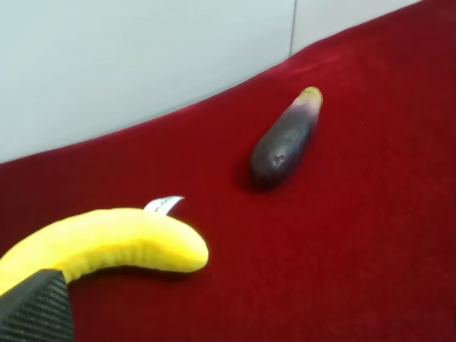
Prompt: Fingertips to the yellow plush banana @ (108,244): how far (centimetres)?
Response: 27.1

